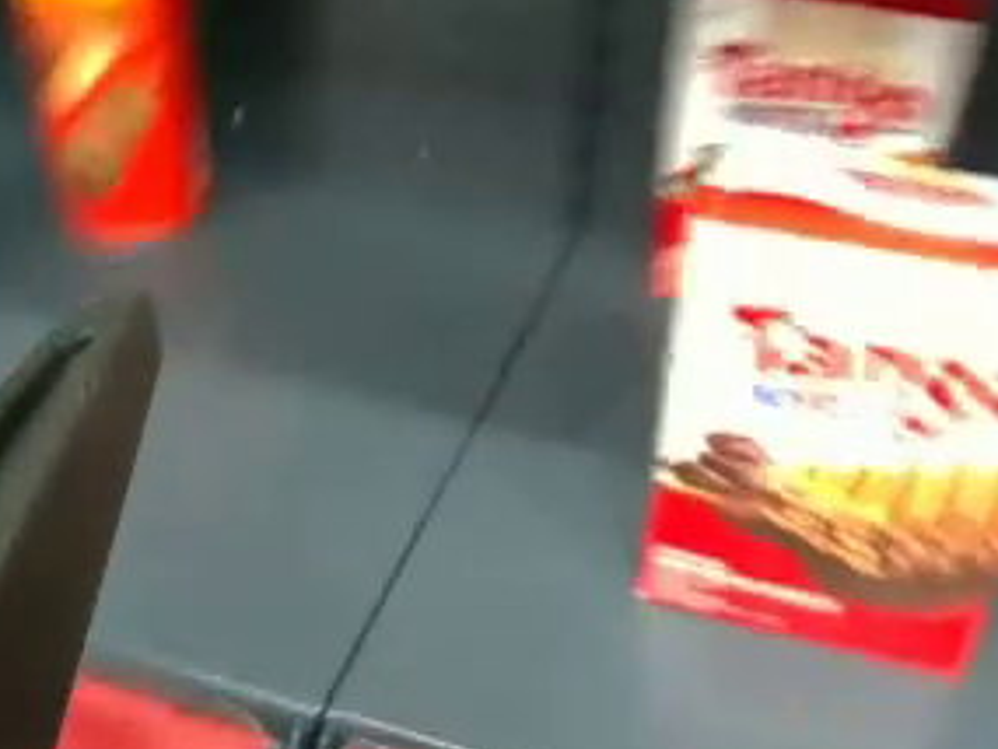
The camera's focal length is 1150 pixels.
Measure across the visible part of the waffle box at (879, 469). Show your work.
Real size ≈ 13.9 cm
Edges: (849, 650), (929, 170)
Apparent size = √((929 − 849)² + (650 − 170)²) = 487 px
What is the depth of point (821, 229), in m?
0.266
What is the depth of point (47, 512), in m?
0.092
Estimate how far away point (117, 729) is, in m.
0.323
